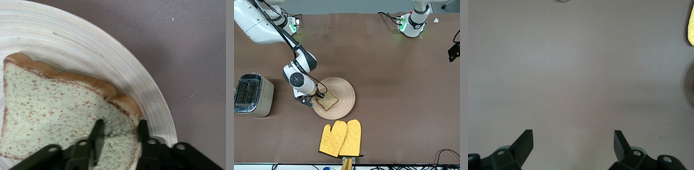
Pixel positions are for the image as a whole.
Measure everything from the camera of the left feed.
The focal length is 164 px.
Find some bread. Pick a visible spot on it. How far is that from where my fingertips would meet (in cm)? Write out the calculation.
Where the fingertips would meet: pixel (121, 129), depth ≈ 16.4 cm
Bread: pixel (51, 110), depth ≈ 14.6 cm
Forward = object depth − fingertip depth = 14.6 − 16.4 = -1.8 cm
Right of the fingertips ≈ -6.2 cm
Down from the fingertips ≈ -2.3 cm
Distance = √(forward² + right² + down²) = √((-1.8)² + (-6.2)² + (-2.3)²) = 6.9 cm
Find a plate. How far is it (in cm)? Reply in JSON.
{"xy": [135, 76], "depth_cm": 13.7}
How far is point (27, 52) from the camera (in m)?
0.148
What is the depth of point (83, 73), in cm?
14.8
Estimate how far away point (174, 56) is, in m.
0.173
